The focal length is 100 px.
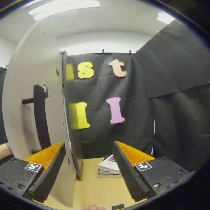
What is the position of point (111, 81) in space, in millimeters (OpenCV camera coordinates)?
(70, -271, 934)

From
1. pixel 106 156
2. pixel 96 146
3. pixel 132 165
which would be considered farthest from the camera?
pixel 96 146

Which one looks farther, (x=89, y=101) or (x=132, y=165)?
(x=89, y=101)

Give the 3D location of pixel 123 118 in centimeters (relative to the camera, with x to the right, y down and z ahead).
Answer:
(18.5, 14.0, 88.7)

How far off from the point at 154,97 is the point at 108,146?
2.381ft

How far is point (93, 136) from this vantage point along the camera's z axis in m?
0.839

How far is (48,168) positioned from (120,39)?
155.5cm

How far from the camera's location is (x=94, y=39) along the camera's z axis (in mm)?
1000

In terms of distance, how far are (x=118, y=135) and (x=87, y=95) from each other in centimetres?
54.2

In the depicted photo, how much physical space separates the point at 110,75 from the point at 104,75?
0.068 m

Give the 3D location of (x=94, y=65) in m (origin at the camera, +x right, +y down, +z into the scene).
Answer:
(-0.100, -0.487, 0.939)

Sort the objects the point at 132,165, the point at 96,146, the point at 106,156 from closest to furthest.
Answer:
the point at 132,165 → the point at 106,156 → the point at 96,146

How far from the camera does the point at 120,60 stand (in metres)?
0.992

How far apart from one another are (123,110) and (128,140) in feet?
1.134

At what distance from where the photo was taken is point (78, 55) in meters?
0.925

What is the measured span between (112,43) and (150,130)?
1307 mm

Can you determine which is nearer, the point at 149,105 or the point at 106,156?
the point at 106,156

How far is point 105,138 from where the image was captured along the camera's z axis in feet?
2.796

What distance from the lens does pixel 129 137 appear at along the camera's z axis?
2.872ft

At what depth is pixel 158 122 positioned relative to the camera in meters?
0.839

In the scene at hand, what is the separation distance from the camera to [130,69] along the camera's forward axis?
0.963m

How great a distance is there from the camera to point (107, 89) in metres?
0.918

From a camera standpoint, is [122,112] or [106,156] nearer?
[106,156]
